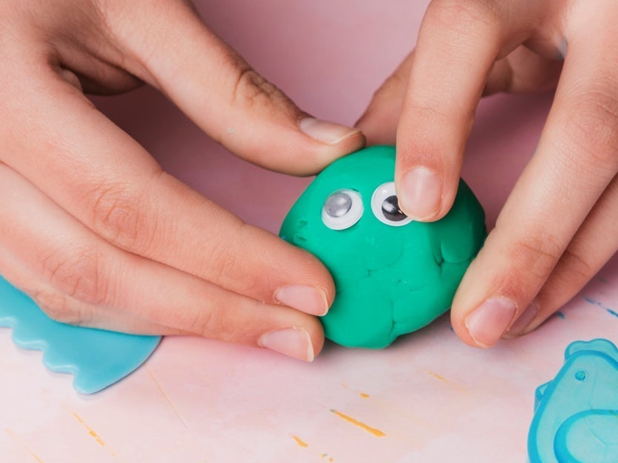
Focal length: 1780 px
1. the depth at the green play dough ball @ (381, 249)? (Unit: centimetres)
43.4 cm
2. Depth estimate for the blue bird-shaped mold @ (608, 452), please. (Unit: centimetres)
41.3 cm
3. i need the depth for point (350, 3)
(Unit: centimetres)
54.4 cm
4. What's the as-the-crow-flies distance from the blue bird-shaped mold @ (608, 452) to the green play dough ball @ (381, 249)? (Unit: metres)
0.073 m
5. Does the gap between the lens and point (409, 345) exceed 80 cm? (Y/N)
N
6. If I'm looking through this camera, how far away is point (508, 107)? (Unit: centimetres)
50.9 cm
